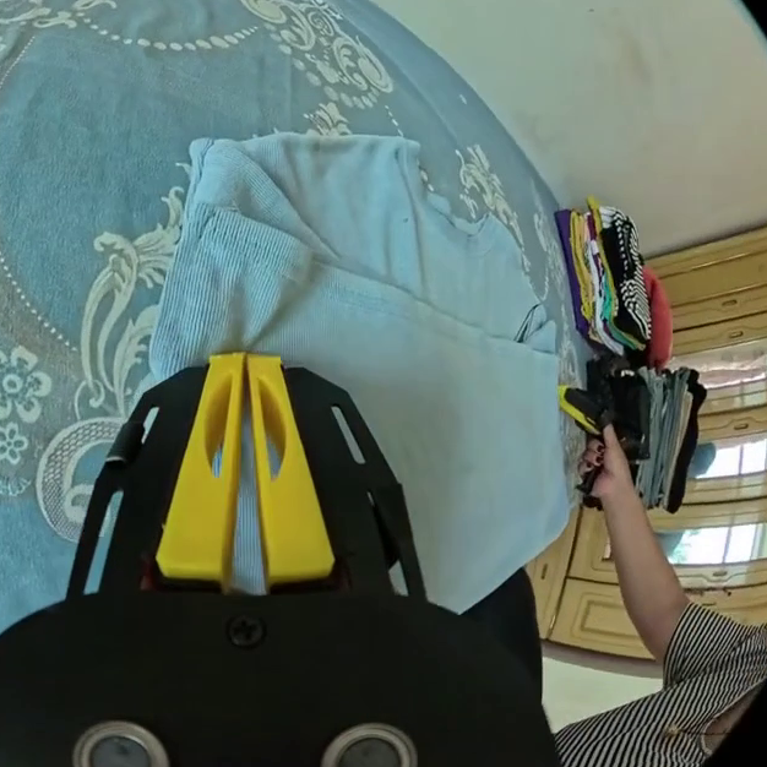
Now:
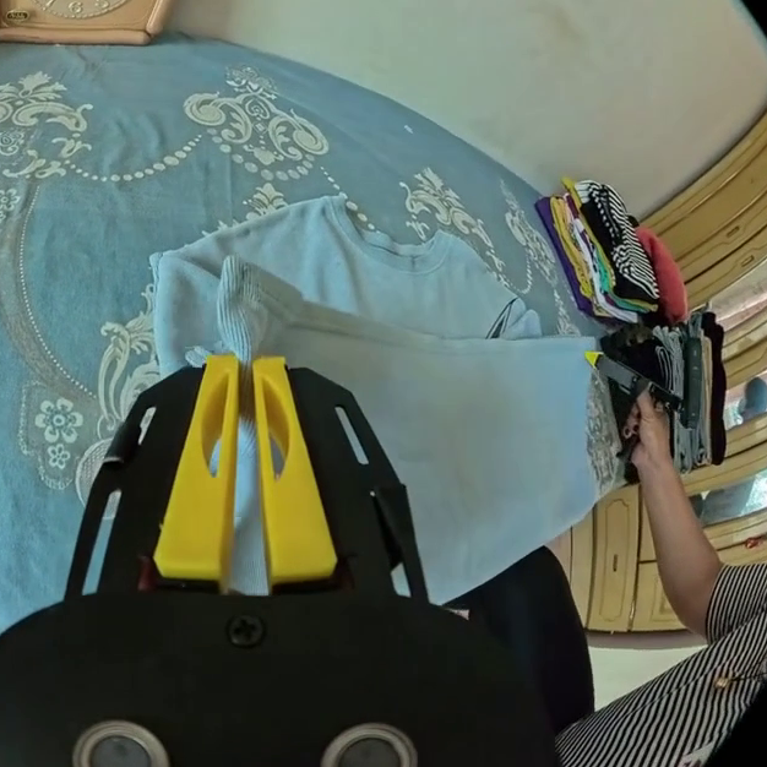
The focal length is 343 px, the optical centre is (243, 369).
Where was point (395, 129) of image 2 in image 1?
[451, 94]
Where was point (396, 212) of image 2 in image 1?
[452, 181]
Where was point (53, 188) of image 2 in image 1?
[54, 40]
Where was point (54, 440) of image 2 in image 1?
[3, 416]
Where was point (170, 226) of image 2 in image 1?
[212, 115]
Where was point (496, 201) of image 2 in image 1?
[528, 199]
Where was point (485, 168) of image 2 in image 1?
[520, 163]
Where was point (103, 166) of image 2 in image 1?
[129, 27]
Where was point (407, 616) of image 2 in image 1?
on the gripper
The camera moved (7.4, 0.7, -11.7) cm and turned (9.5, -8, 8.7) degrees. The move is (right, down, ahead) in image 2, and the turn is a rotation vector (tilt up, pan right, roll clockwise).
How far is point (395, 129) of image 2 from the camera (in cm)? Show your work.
Same point in image 1: (451, 94)
Lens distortion: too large to triangulate
Estimated depth ≈ 69.3 cm
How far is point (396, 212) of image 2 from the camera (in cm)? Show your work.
Same point in image 1: (452, 181)
Lens distortion: too large to triangulate
Estimated depth ≈ 57.1 cm
